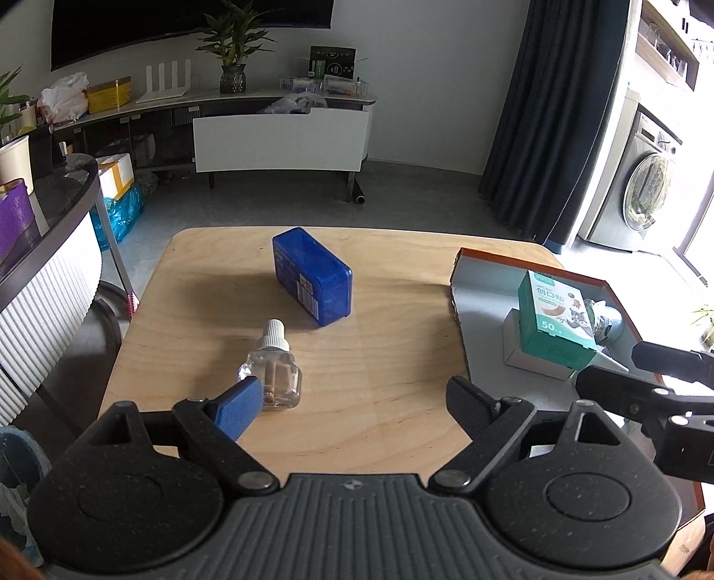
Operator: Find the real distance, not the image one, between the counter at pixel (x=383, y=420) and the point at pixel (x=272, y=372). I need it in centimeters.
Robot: 9 cm
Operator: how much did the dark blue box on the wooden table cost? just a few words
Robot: can't tell from the photo
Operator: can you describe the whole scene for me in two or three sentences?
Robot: a black gripper reaches over a light wooden table that has a small clear bottle with a white cap, a blue box and an open tray with some boxes in it. behind it is a room with a grey floor, a long desk with a potted plant on it and a dark curtain. off to the right there's a bright area with a front-loading machine.
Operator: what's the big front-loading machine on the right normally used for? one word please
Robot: laundry
